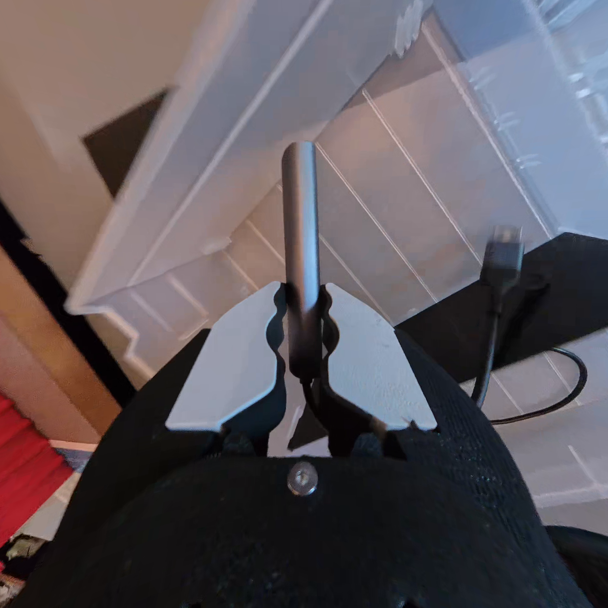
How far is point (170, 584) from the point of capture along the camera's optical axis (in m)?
0.038

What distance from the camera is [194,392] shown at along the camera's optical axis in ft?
0.233

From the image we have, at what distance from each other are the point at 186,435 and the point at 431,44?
7.59 inches

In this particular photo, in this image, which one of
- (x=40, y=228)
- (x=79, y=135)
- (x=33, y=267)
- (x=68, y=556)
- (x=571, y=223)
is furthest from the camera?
(x=33, y=267)

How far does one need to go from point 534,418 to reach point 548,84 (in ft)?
0.732

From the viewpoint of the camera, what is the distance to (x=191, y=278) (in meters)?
0.178

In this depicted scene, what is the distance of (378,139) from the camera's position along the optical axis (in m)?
0.147

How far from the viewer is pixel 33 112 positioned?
19.0 cm

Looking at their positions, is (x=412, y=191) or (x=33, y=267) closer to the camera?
(x=412, y=191)

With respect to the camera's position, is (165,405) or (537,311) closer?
(165,405)

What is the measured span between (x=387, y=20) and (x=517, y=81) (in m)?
0.058

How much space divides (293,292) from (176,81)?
0.156 meters

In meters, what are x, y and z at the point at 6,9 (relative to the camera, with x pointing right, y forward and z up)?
(-0.191, 0.163, 0.189)

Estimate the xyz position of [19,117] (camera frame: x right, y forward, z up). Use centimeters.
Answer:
(-21.7, 19.5, 14.3)

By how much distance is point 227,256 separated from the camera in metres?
0.205

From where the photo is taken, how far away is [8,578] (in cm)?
212.4

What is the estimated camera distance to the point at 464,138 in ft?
0.450
